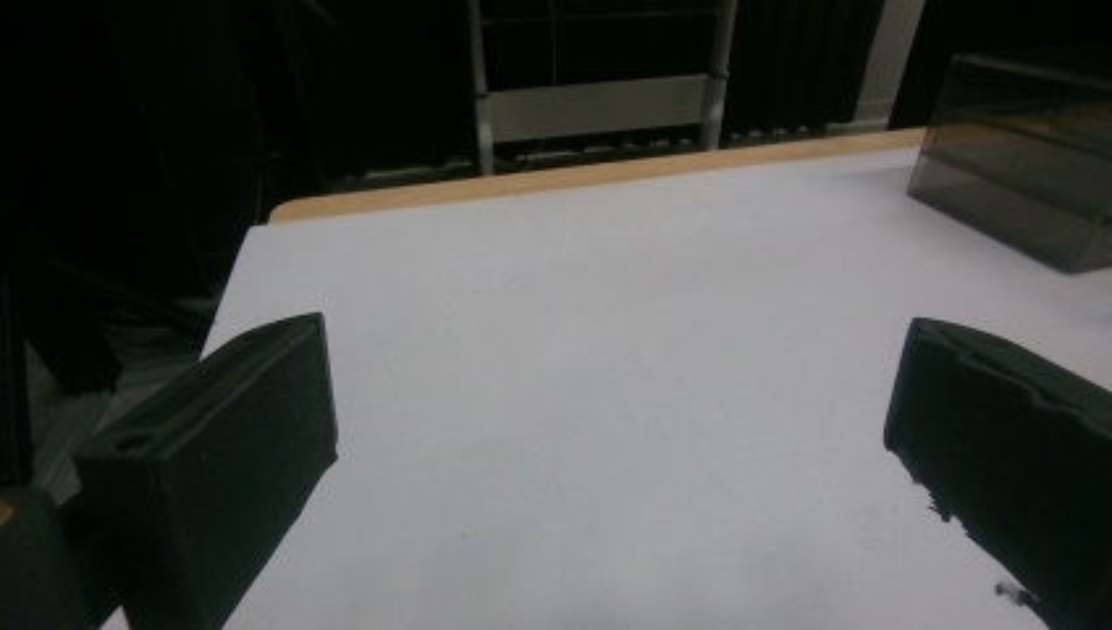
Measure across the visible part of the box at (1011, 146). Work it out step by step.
Real size ≈ 12.3 cm
Opposite edges: (1011, 53), (1011, 245)
Apparent size = 245 − 53 = 192 px
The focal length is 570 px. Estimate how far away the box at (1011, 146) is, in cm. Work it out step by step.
Depth = focal length × real size / apparent size = 570 × 12.3 / 192 = 36.5 cm
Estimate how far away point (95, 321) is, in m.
1.207
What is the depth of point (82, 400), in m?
1.199
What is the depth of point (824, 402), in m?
0.257
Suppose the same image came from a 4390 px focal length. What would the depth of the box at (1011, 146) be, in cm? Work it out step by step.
Depth = focal length × real size / apparent size = 4390 × 12.3 / 192 = 281.2 cm
